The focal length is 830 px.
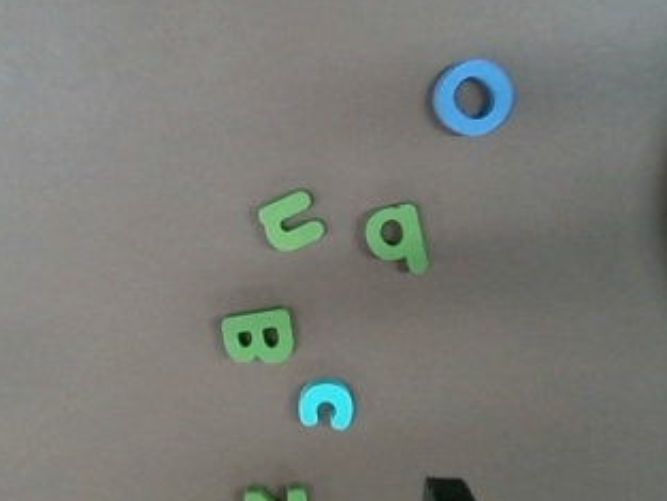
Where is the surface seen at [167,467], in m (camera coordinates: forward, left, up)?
(0.393, 0.080, -0.104)

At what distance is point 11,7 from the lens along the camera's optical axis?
343mm

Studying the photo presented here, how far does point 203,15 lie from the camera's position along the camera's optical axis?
1.161ft

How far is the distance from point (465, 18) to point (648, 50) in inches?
3.29

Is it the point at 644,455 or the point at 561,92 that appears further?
the point at 644,455

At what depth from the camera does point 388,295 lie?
15.31 inches

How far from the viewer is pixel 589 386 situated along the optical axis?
0.409 meters

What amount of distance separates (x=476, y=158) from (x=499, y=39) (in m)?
0.054

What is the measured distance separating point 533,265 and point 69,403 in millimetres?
226

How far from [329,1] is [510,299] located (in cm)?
16.0

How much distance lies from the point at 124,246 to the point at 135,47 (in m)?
0.089

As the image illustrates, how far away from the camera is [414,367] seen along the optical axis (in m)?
0.397

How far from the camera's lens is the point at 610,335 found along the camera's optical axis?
405 millimetres

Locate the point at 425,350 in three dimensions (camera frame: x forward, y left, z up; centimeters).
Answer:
(39.6, -4.2, -4.6)

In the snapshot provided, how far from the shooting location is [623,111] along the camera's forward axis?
384mm

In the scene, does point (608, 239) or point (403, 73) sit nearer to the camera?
point (403, 73)

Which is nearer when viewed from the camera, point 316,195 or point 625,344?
point 316,195

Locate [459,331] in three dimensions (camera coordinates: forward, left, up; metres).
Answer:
(0.396, -0.057, -0.037)

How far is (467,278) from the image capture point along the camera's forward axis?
1.284ft

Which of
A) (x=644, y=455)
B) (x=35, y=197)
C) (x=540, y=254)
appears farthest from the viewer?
(x=644, y=455)

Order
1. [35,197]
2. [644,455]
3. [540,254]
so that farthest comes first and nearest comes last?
[644,455] → [540,254] → [35,197]

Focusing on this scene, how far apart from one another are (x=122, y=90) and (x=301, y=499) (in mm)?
208

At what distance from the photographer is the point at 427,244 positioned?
38.6cm
